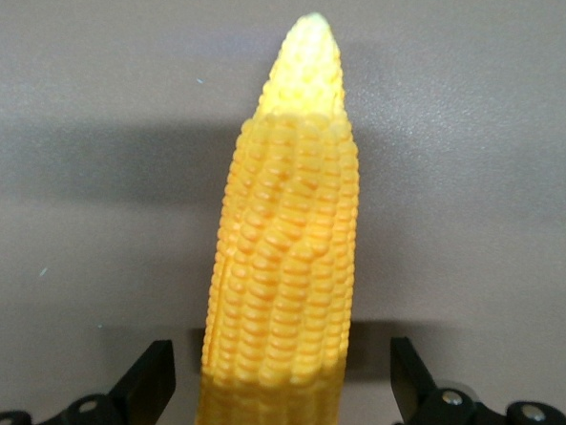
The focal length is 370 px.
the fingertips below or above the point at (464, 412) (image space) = Above.
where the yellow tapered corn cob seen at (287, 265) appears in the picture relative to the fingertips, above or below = Above.
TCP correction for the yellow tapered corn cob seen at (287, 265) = 0.4 cm to the right; 4.9 cm up.
